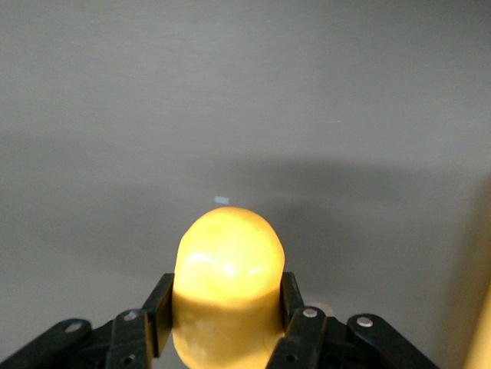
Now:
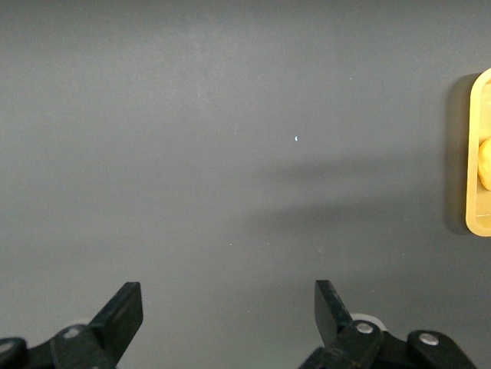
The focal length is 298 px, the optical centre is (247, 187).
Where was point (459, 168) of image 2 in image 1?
[465, 303]
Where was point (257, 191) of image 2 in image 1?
[138, 266]
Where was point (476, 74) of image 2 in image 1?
out of view
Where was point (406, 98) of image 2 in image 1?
[412, 176]
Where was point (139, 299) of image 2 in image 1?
on the gripper
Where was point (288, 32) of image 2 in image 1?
[235, 12]
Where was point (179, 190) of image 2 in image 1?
[9, 235]
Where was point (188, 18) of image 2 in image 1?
out of view
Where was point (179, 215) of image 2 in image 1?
[3, 274]
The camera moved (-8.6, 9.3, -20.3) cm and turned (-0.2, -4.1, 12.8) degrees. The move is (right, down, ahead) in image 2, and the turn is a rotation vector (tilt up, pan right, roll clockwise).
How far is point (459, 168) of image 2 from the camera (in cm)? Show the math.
Same point in image 1: (465, 303)
Lens distortion: small
Without the rotation = (465, 303) rotated by (0.2, 4.1, -12.8) degrees = (521, 252)
Parallax in y = 252 − 168 = 84 px
Pixels from centre = 252 − 187 = 65 px
Depth = (focal length × move down − pixels from centre × move ahead) / parallax = (298 × 9.3 − 65 × (-20.3)) / 84 = (2771.4 − (-1319.5)) / 84 = 4090.9 / 84 = 48.7 cm
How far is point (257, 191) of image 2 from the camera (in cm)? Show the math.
Same point in image 1: (138, 266)
Lens distortion: small
Without the rotation = (138, 266) rotated by (0.2, 4.1, -12.8) degrees = (181, 283)
Parallax in y = 283 − 191 = 92 px
Pixels from centre = 283 − 187 = 96 px
Depth = (focal length × move down − pixels from centre × move ahead) / parallax = (298 × 9.3 − 96 × (-20.3)) / 92 = (2771.4 − (-1948.8)) / 92 = 4720.2 / 92 = 51.3 cm
